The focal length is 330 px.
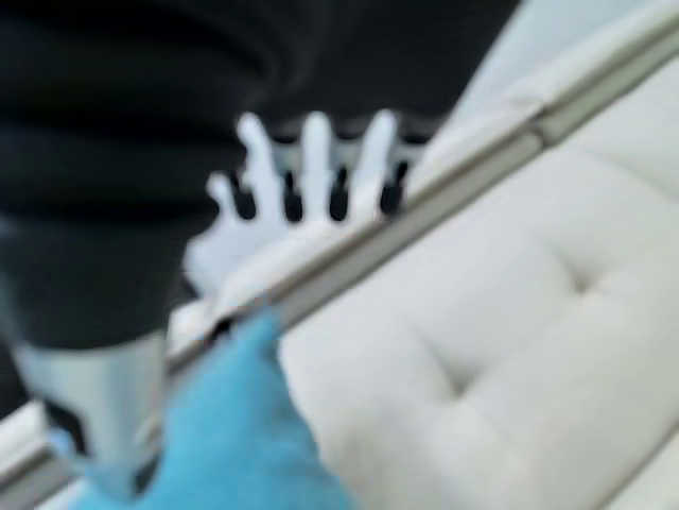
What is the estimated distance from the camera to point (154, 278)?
6.1cm

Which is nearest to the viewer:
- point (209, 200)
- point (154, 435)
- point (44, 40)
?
point (44, 40)

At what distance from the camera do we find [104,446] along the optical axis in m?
0.074

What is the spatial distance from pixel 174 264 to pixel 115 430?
0.042m

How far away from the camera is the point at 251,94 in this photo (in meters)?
0.056

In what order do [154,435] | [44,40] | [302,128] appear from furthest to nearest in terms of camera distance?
[302,128], [154,435], [44,40]

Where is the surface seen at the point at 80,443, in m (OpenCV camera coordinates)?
(-0.053, 0.038, 0.073)

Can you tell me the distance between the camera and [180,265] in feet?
0.218

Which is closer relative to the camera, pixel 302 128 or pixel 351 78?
pixel 351 78

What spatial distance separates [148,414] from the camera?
77mm

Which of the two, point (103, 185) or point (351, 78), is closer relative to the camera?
point (103, 185)

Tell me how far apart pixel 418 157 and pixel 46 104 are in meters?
0.103

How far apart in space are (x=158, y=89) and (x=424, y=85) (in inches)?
2.33

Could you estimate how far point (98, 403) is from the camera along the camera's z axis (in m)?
0.069

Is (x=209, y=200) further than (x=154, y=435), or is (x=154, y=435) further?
(x=154, y=435)

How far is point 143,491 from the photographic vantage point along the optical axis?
9.0cm

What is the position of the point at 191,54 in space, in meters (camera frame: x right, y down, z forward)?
(-0.018, -0.029, 0.045)

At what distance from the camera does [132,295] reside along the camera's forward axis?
60mm

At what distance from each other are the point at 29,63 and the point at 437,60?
7.0 cm

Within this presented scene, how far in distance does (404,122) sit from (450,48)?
25mm

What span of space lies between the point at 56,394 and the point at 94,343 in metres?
0.014

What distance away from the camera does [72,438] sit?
0.072 meters

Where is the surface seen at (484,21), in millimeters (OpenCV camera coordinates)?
(31, -48, 64)
